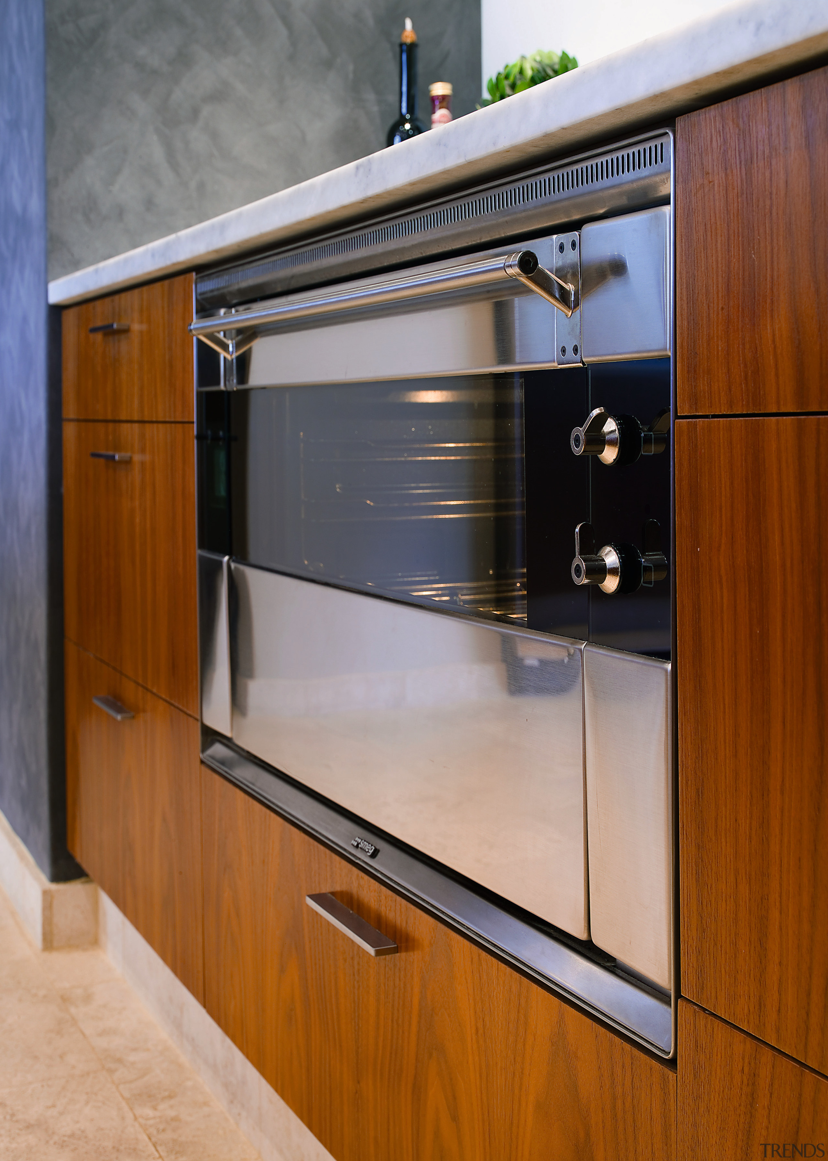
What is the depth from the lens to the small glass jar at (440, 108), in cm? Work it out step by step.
Edge pixels: (439, 81), (442, 125)
Physical size across the line of sight ≈ 7.4 cm
Size in pixels = √((442 - 439)² + (125 - 81)²) = 44 px
Focal length ≈ 1050 px
Depth = focal length × physical size / size in pixels = 1050 × 7.4 / 44 = 176.6 cm
